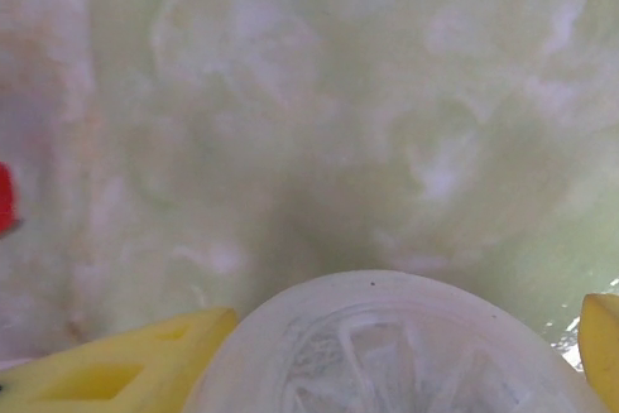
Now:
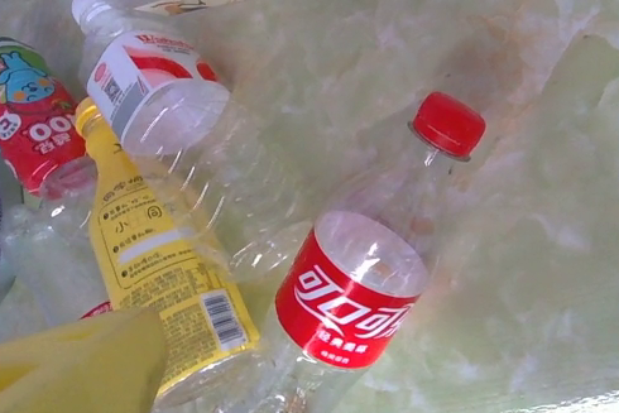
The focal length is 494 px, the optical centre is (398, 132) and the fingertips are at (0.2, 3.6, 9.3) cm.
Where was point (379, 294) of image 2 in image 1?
out of view
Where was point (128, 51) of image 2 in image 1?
out of view
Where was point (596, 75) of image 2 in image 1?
[135, 30]
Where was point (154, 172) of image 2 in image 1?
out of view
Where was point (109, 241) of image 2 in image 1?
out of view
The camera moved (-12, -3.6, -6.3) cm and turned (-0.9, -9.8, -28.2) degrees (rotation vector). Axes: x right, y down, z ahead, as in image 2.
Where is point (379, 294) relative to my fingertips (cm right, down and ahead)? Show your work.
Match in image 1: out of view, so can't triangulate
Estimated depth ≈ 21.4 cm
Right of the camera = (x - centre x) * depth / focal length = (379 - 398) * 21.4 / 494 = -0.8 cm
Down from the camera = (y - centre y) * depth / focal length = (294 - 132) * 21.4 / 494 = 7.0 cm
From the fingertips = (right, down, depth) - fingertips = (-0.8, 7.0, 21.4) - (0.2, 3.6, 9.3) = (-1.0, 3.4, 12.1) cm
Would the fingertips close on that exact spot? no
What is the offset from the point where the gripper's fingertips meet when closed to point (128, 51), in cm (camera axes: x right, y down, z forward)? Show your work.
Match in image 1: out of view, so can't triangulate
Estimated depth ≈ 28.7 cm
Right of the camera ≈ -15.9 cm
Down from the camera ≈ -4.8 cm
From the fingertips = (right, down, depth) - fingertips = (-15.9, -4.8, 28.7) - (0.2, 3.6, 9.3) = (-16.1, -8.4, 19.4) cm
Would the fingertips close on that exact spot? no
